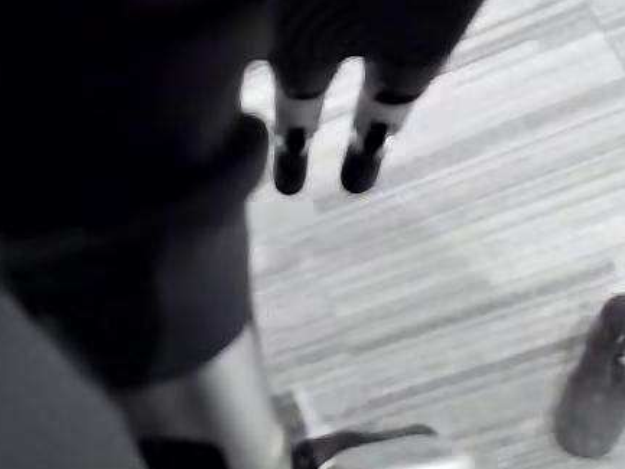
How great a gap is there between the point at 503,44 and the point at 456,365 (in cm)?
47.7

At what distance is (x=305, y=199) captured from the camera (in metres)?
0.65

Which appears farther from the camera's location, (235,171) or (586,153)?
(586,153)

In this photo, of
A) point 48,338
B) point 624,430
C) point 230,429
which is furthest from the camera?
point 624,430

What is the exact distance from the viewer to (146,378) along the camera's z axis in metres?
0.06

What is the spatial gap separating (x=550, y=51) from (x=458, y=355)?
1.515 feet

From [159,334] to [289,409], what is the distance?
0.56 m

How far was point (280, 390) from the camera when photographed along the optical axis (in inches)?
22.72

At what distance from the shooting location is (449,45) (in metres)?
0.12

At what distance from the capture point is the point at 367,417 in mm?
559

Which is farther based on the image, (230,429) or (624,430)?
(624,430)

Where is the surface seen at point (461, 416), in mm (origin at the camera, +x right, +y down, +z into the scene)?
(183, 226, 552)

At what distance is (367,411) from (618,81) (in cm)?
57.1

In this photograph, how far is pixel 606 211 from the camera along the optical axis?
0.61 metres

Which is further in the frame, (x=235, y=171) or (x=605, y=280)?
(x=605, y=280)

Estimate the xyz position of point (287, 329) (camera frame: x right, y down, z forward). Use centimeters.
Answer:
(-3.5, 13.3, 59.9)

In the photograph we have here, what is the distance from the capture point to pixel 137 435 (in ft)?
0.22

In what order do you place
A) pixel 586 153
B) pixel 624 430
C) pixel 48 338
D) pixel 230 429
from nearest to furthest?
pixel 48 338 < pixel 230 429 < pixel 624 430 < pixel 586 153

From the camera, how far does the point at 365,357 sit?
1.905 feet

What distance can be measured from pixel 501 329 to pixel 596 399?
12.5cm

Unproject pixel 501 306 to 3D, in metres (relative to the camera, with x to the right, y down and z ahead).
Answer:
(0.240, 0.093, 0.588)

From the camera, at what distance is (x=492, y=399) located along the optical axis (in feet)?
1.82

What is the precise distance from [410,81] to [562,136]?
0.59m
